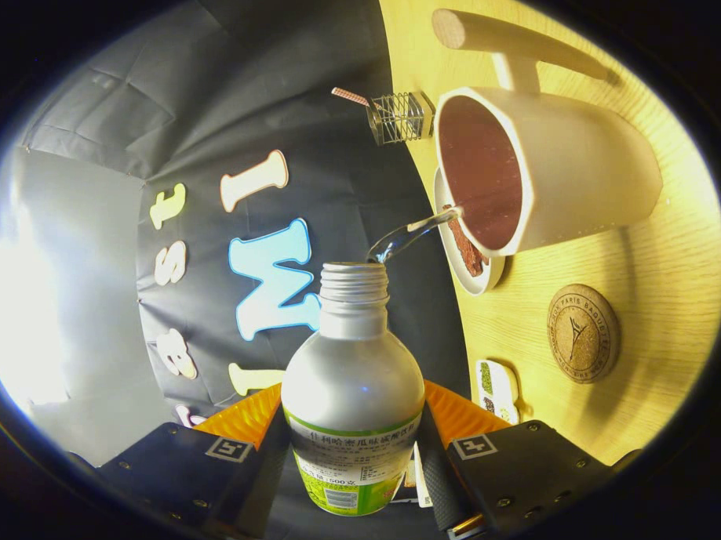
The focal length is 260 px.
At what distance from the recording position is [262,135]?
771 mm

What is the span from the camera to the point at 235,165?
786mm

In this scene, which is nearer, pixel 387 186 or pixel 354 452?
pixel 354 452

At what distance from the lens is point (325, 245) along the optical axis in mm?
659

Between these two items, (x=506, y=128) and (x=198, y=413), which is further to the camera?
(x=198, y=413)

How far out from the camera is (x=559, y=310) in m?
0.147

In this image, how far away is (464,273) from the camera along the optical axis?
327 millimetres

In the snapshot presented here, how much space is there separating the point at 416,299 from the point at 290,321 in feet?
1.096

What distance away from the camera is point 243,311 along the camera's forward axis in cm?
69.8

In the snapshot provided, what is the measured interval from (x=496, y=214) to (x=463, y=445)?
0.342 ft

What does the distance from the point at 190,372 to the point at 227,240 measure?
1.991ft

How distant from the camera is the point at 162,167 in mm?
881

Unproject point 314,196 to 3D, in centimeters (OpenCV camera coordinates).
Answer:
(-12.8, -23.7, 68.6)

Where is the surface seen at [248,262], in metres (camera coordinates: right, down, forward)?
(-0.331, -0.029, 0.711)

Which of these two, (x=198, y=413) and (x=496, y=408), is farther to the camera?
(x=198, y=413)

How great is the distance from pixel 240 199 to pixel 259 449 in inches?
33.57

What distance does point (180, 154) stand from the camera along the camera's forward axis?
0.840m
